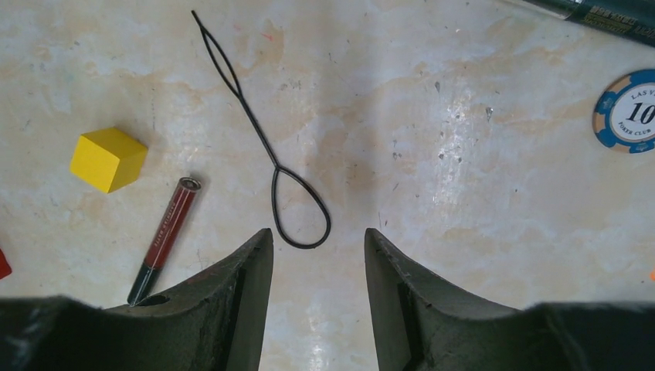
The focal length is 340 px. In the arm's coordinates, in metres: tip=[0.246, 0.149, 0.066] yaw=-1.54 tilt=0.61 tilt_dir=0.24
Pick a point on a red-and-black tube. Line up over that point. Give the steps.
Red-and-black tube: at (187, 188)
Going straight down, the gripper lands at: (332, 199)
Error right in the picture: about -0.086 m
Error up in the picture: about 0.006 m
Picture right, in the arm's axes = (cos(yaw), sin(yaw)) = (cos(-1.54), sin(-1.54)) = (0.031, -1.000)
Picture up, in the arm's axes = (-sin(yaw), cos(yaw)) = (1.000, 0.031)
Move = error right * picture right + error up * picture up = -0.086 * (0.031, -1.000) + 0.006 * (1.000, 0.031) = (0.003, 0.086) m
Goal = tip + move = (0.246, 0.149) + (0.003, 0.086) = (0.249, 0.235) m
Length of the move = sqrt(0.003^2 + 0.086^2) = 0.086 m
Lined up to begin with (within 0.02 m)? 0.086 >= 0.02, so no
